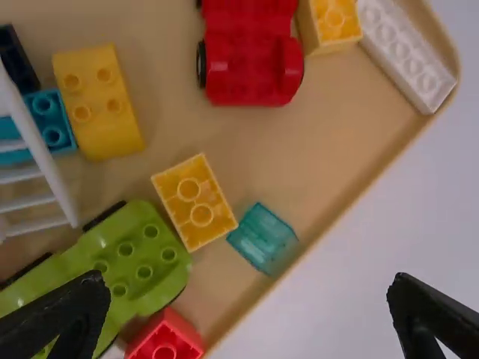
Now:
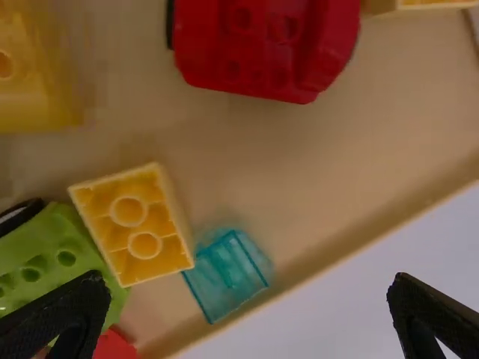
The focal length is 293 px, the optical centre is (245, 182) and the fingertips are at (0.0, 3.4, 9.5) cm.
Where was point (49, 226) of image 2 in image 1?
[136, 209]
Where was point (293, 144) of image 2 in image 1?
[284, 139]
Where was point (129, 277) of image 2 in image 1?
[193, 242]
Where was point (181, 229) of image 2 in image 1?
[226, 198]
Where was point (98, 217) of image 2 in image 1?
[170, 197]
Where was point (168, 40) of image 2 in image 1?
[201, 81]
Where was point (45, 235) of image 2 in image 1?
[134, 215]
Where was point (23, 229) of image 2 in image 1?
[117, 213]
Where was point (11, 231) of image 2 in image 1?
[111, 216]
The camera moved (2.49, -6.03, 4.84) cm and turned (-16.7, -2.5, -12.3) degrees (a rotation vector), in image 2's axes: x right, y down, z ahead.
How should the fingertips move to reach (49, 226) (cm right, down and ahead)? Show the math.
Match in image 1: (136, 209)
Lens distortion: small
Corrected for the turn = (136, 209) rotated by (16.7, 2.5, 12.3) degrees = (154, 101)
Parallax in y = 101 - 226 = -125 px
Pixels from centre = 101 - 182 = -81 px
Depth = (focal length × move down - pixels from centre × move ahead) / parallax = (293 × (-6.03) - (-81) × 4.84) / (-125) = (-1766.79 - (-392.04)) / (-125) = -1374.75 / (-125) = 11.0 cm
Right of the camera = (x - centre x) × depth / focal length = (49 - 245) × 11.0 / 293 = -7.4 cm
Down from the camera = (y - centre y) × depth / focal length = (226 - 182) × 11.0 / 293 = 1.7 cm
From the fingertips = (right, down, depth) - fingertips = (-7.4, 1.7, 11.0) - (0.0, 3.4, 9.5) = (-7.4, -1.7, 1.5) cm
Between the fingers? no
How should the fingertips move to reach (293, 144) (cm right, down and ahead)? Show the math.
Match in image 1: (284, 139)
Lens distortion: small
Corrected for the turn = (284, 139) rotated by (16.7, 2.5, 12.3) degrees = (320, 57)
Parallax in y = 57 - 144 = -87 px
Pixels from centre = 57 - 182 = -125 px
Depth = (focal length × move down - pixels from centre × move ahead) / parallax = (293 × (-6.03) - (-125) × 4.84) / (-87) = (-1766.79 - (-605)) / (-87) = -1161.79 / (-87) = 13.4 cm
Right of the camera = (x - centre x) × depth / focal length = (293 - 245) × 13.4 / 293 = 2.2 cm
Down from the camera = (y - centre y) × depth / focal length = (144 - 182) × 13.4 / 293 = -1.7 cm
From the fingertips = (right, down, depth) - fingertips = (2.2, -1.7, 13.4) - (0.0, 3.4, 9.5) = (2.2, -5.1, 3.9) cm
Between the fingers? no
